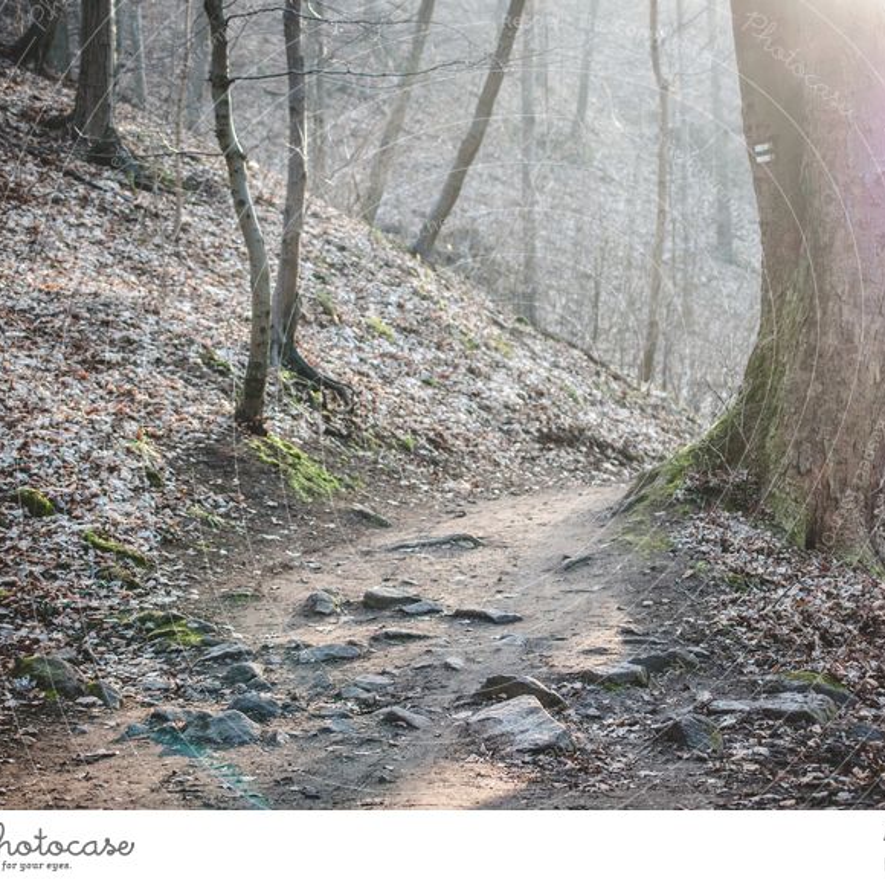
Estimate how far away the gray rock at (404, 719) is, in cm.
474.2
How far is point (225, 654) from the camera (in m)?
5.61
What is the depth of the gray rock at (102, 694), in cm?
490.2
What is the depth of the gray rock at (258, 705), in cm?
484.4
